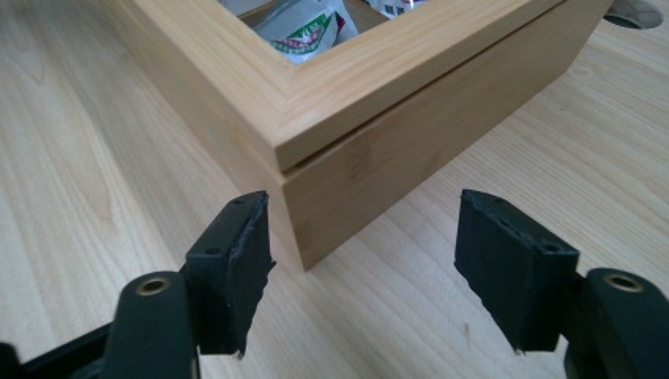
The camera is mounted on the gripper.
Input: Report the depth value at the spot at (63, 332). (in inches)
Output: 5.9 in
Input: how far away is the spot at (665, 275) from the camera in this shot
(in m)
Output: 0.159 m
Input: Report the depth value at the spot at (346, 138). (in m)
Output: 0.114 m
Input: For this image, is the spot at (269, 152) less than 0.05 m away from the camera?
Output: no
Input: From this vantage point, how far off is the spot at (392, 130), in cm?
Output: 12.9 cm
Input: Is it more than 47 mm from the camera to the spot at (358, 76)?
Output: yes
